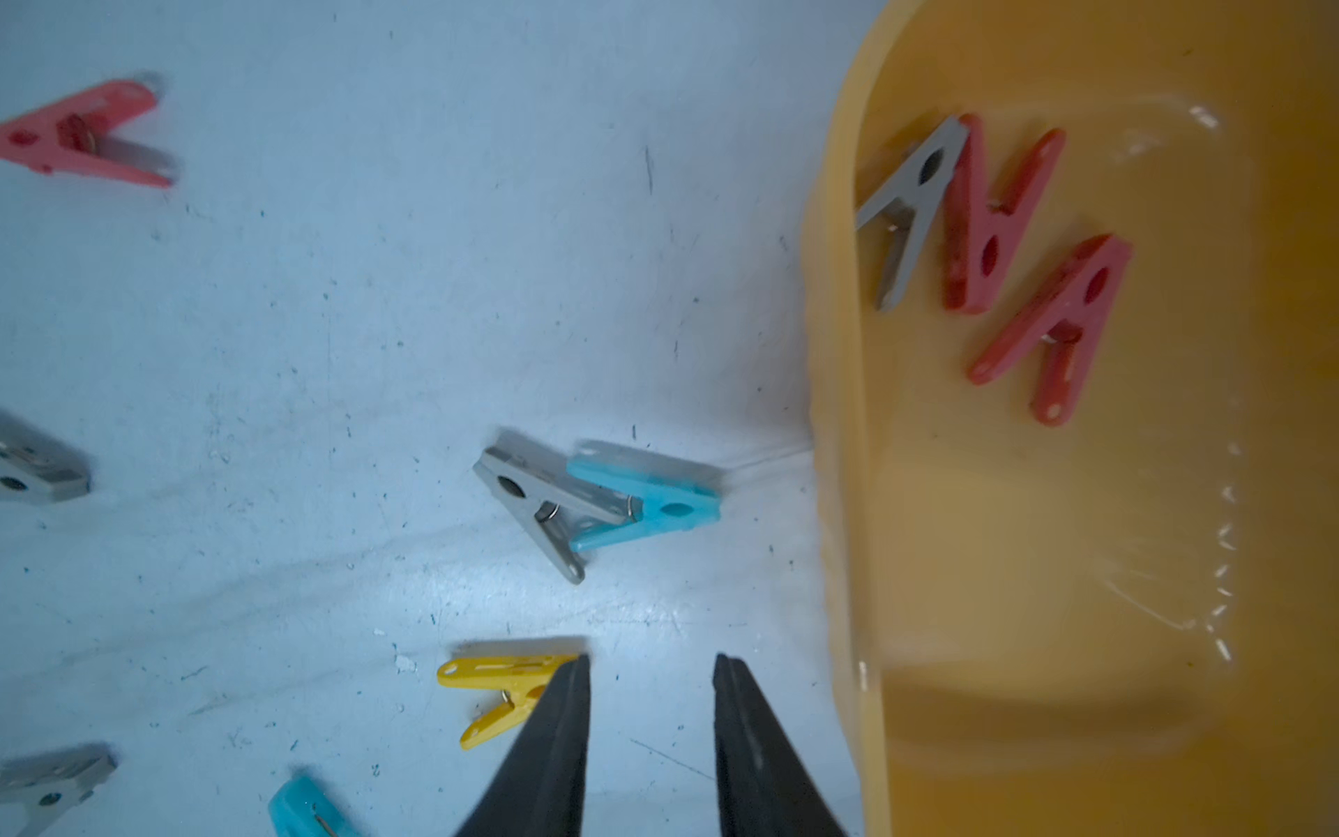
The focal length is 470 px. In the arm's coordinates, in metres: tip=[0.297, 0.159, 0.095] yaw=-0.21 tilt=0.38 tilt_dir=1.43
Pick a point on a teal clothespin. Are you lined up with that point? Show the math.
Teal clothespin: pixel (681, 507)
Spot straight below the gripper: (664, 541)
Offset right in the image ≈ 0.006 m
Offset up in the image ≈ 0.014 m
Image right, in the arm's axes = (cos(yaw), sin(yaw)) = (cos(-0.21), sin(-0.21)) = (0.978, -0.208)
Image up, in the arm's axes = (-sin(yaw), cos(yaw)) = (0.208, 0.978)
Move = offset right × image right + offset up × image up = 0.006 × (0.978, -0.208) + 0.014 × (0.208, 0.978) = (0.009, 0.012) m
New position = tip + move = (0.297, 0.159) + (0.009, 0.012) = (0.306, 0.171) m
Distance to move = √(0.009² + 0.012²) = 0.015 m
Lined up (within 0.02 m)? 0.015 < 0.02, so yes
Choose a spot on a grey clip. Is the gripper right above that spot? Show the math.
Grey clip: pixel (909, 199)
Spot straight below the gripper: (664, 541)
Offset right in the image ≈ 0.078 m
Offset up in the image ≈ 0.112 m
Image right, in the arm's axes = (cos(yaw), sin(yaw)) = (cos(-0.21), sin(-0.21)) = (0.978, -0.208)
Image up, in the arm's axes = (-sin(yaw), cos(yaw)) = (0.208, 0.978)
Move = offset right × image right + offset up × image up = 0.078 × (0.978, -0.208) + 0.112 × (0.208, 0.978) = (0.100, 0.093) m
New position = tip + move = (0.297, 0.159) + (0.100, 0.093) = (0.397, 0.252) m
Distance to move = √(0.100² + 0.093²) = 0.137 m
Lined up (within 0.02 m)? 0.137 ≥ 0.02, so no
